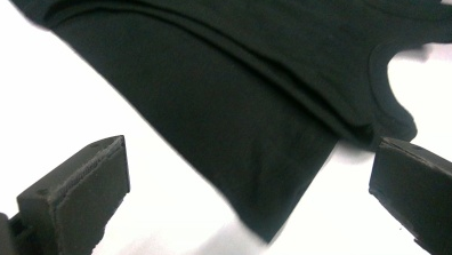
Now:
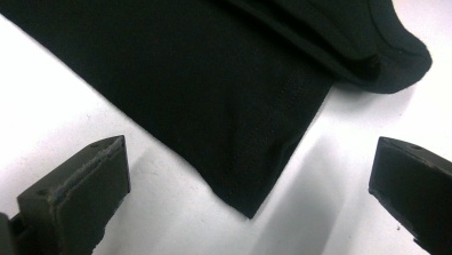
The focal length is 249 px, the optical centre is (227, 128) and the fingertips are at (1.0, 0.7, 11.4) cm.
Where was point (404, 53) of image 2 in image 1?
[396, 122]
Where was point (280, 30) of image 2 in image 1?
[298, 96]
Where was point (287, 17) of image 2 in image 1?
[303, 86]
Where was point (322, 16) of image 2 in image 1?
[331, 88]
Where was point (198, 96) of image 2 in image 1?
[232, 143]
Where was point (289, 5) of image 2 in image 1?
[306, 77]
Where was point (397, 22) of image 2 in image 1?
[392, 97]
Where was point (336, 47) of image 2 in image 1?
[341, 113]
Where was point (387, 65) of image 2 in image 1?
[380, 131]
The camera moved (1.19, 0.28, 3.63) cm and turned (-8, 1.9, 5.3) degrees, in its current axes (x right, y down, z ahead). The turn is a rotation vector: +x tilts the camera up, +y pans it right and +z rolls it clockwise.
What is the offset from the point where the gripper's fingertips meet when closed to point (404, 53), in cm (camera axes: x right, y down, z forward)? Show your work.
In image 1: (396, 122)
Lens distortion: small
Corrected for the turn = (396, 122) rotated by (8, -1.9, -5.3) degrees = (384, 72)
Disparity in x = 384 - 404 = -20 px
Pixels from centre = 384 - 227 = 157 px
Depth = (focal length · move right - pixels from centre · move ahead) / disparity = (249 · 1.19 - 157 · 3.63) / (-20) = (296.31 - 569.91) / (-20) = -273.6 / (-20) = 13.7 cm
Right of the camera ≈ 9.9 cm
Down from the camera ≈ -4.2 cm
Offset = (right, down, depth) - fingertips = (9.9, -4.2, 13.7) - (1.0, 0.7, 11.4) = (8.9, -4.9, 2.3) cm
Between the fingers? no
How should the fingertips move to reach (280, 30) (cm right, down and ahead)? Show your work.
In image 1: (298, 96)
Lens distortion: small
Corrected for the turn = (298, 96) rotated by (8, -1.9, -5.3) degrees = (286, 54)
Disparity in y = 54 - 30 = 24 px
Pixels from centre = 54 - 128 = -74 px
Depth = (focal length · move down - pixels from centre · move ahead) / disparity = (249 · 0.28 - (-74) · 3.63) / 24 = (69.72 - (-268.62)) / 24 = 338.34 / 24 = 14.1 cm
Right of the camera = (x - centre x) · depth / focal length = (280 - 227) · 14.1 / 249 = 3.0 cm
Down from the camera = (y - centre y) · depth / focal length = (30 - 128) · 14.1 / 249 = -5.5 cm
Offset = (right, down, depth) - fingertips = (3.0, -5.5, 14.1) - (1.0, 0.7, 11.4) = (2.0, -6.2, 2.7) cm
Between the fingers? no
